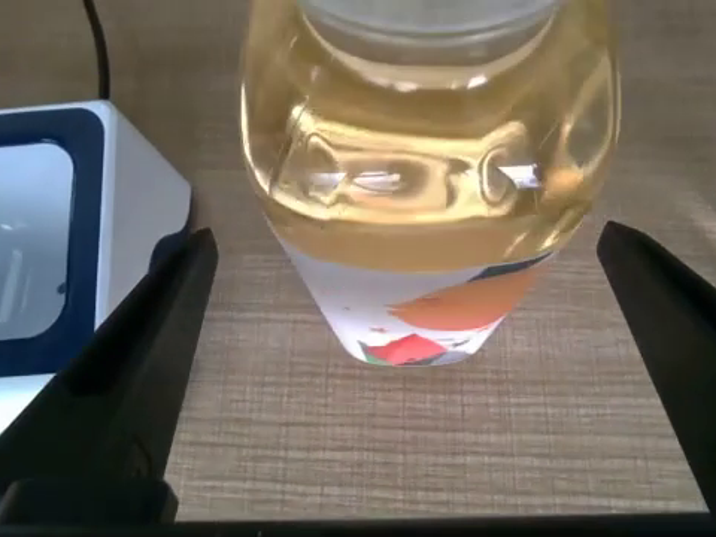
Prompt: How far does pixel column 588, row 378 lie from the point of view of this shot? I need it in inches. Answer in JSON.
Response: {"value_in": 6.9}

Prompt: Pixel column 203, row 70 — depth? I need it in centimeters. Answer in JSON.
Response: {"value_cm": 25.1}

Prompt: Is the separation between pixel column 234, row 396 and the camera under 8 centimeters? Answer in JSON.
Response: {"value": false}

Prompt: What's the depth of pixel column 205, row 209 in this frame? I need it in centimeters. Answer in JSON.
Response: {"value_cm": 21.9}

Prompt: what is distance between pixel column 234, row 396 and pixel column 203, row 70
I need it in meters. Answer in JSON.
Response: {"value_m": 0.169}

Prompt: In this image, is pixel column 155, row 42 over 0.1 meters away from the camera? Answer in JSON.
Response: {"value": true}

